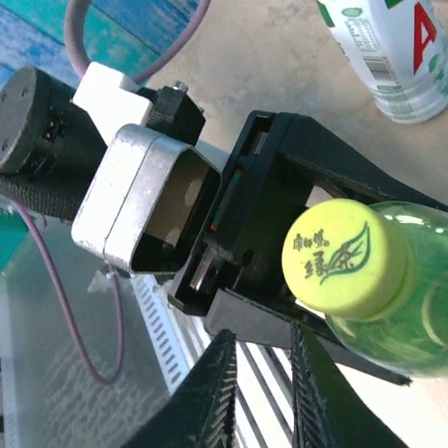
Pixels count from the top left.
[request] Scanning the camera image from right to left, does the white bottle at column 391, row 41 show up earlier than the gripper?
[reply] yes
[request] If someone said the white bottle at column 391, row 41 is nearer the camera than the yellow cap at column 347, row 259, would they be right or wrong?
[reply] wrong
